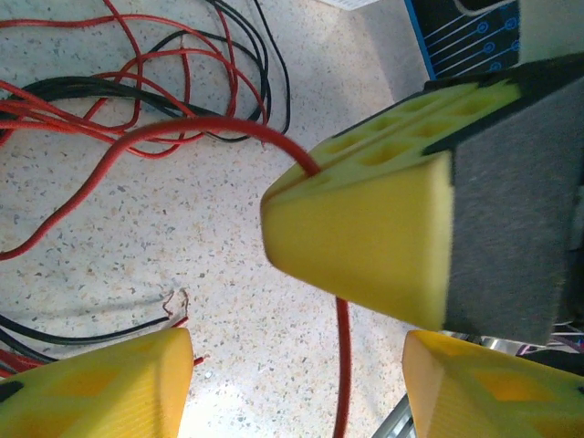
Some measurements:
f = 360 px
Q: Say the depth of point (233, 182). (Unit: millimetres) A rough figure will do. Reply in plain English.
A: Depth: 271 mm.
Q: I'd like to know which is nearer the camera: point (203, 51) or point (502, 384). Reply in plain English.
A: I'd say point (502, 384).
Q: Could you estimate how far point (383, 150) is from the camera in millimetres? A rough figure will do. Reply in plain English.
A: Its depth is about 77 mm.
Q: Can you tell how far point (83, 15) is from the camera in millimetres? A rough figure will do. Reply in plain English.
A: Looks like 219 mm.
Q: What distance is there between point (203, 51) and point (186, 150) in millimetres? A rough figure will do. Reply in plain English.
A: It's about 81 mm.
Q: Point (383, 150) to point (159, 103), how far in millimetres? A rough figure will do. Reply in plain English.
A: approx 191 mm
